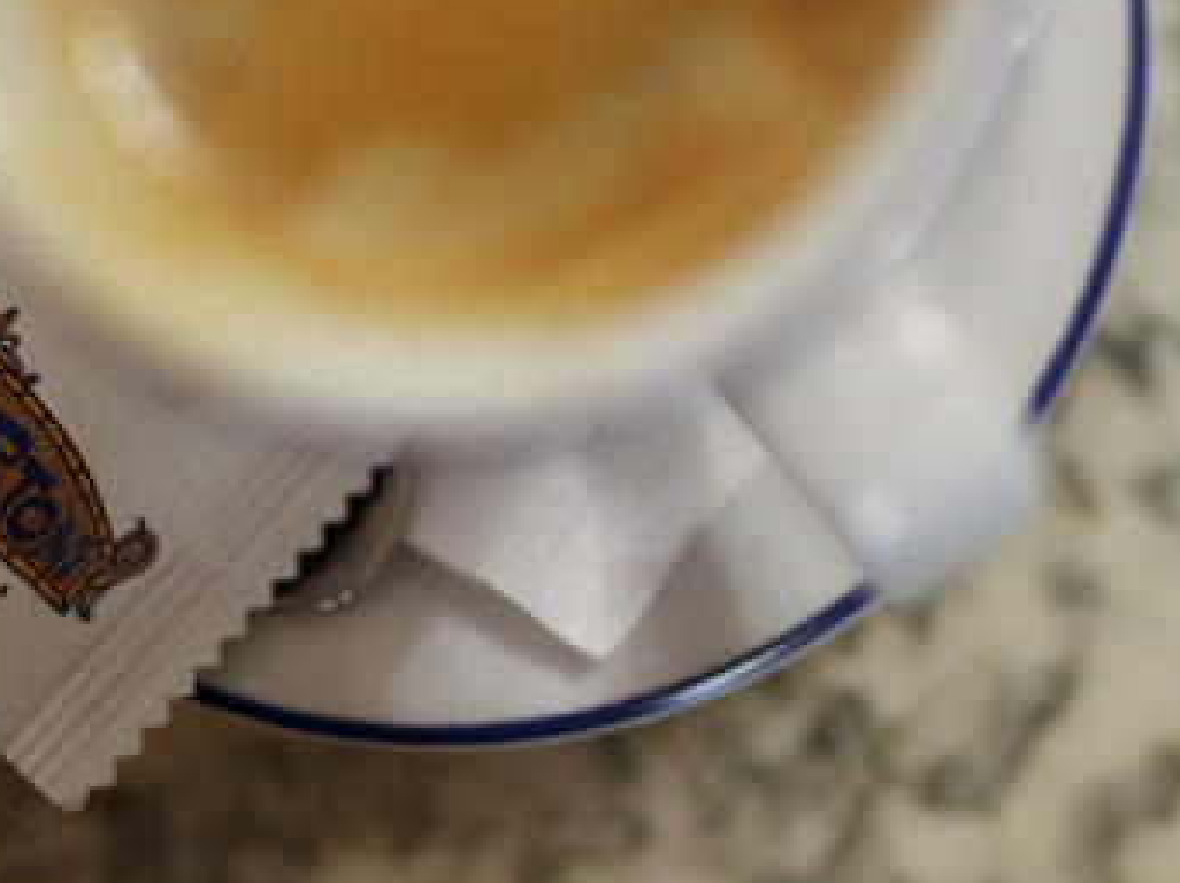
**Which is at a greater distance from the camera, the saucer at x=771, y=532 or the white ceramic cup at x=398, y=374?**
The saucer

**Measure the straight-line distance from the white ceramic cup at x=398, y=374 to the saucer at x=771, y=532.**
5.5 centimeters

